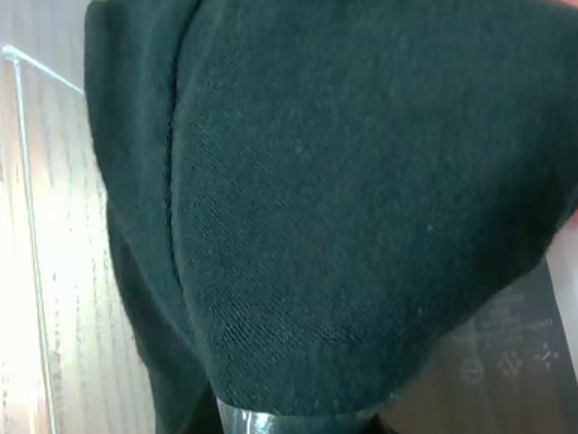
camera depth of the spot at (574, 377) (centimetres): 18.3
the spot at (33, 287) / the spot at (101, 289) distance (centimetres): 2.6
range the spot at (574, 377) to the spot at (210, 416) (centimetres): 16.7
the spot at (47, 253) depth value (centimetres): 18.9
